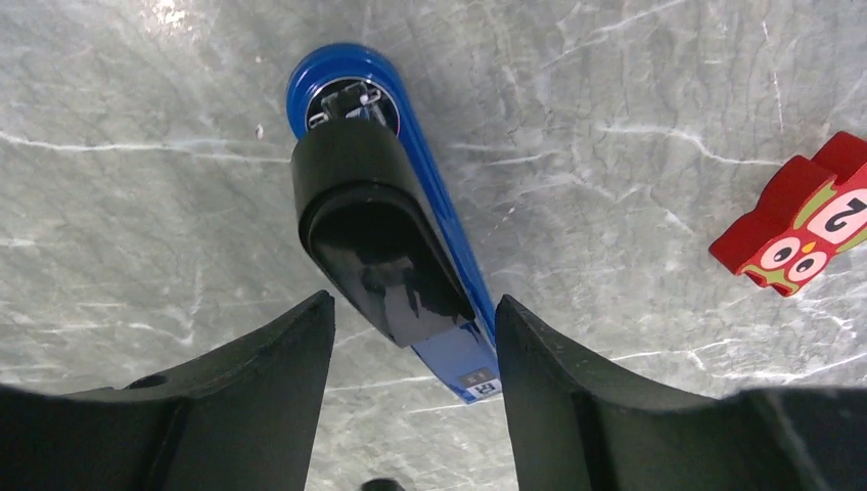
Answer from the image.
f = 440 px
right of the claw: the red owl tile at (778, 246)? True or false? True
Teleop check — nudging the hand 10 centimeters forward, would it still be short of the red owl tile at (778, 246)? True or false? False
